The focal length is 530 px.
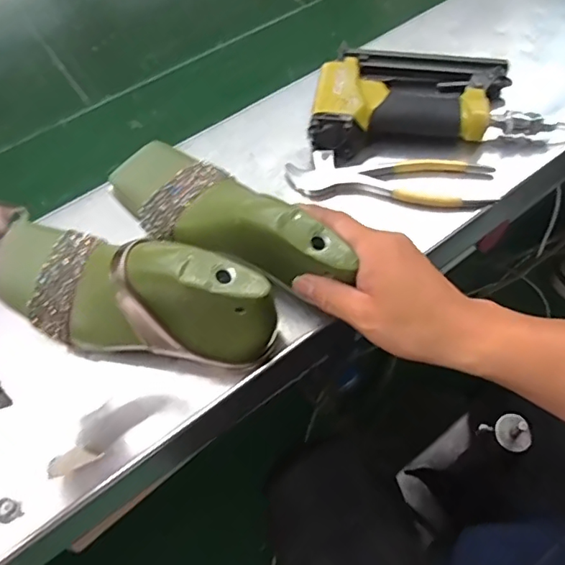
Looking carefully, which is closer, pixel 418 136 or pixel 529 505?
pixel 418 136

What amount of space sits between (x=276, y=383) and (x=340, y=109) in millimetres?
407

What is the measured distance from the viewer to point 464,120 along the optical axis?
47.6 cm

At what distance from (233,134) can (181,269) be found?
228 mm

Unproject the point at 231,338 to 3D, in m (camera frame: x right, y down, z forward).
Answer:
(-0.035, 0.038, 0.384)

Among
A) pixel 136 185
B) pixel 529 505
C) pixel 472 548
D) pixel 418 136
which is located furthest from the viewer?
pixel 529 505

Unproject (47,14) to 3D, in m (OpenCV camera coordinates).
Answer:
(-0.315, -0.364, 0.723)

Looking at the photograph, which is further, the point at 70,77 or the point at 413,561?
the point at 70,77

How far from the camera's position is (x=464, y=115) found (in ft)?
1.55

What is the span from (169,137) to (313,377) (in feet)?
1.25

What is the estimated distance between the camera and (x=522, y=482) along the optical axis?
648mm

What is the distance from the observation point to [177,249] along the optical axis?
1.191 feet

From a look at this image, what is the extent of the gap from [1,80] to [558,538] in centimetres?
79.2

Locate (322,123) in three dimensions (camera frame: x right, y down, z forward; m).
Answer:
(0.038, -0.149, 0.478)

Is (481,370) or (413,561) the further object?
(413,561)

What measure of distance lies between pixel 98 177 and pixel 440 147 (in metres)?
0.37

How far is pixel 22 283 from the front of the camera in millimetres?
428

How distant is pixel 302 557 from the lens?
1.801 ft

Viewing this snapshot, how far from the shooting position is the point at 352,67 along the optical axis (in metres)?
0.52

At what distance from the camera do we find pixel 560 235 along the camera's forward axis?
0.92m

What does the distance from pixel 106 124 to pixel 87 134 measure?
2.4 cm

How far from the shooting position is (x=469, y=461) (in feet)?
2.33

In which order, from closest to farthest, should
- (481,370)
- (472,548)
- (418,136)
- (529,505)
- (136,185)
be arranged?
(481,370), (136,185), (418,136), (472,548), (529,505)
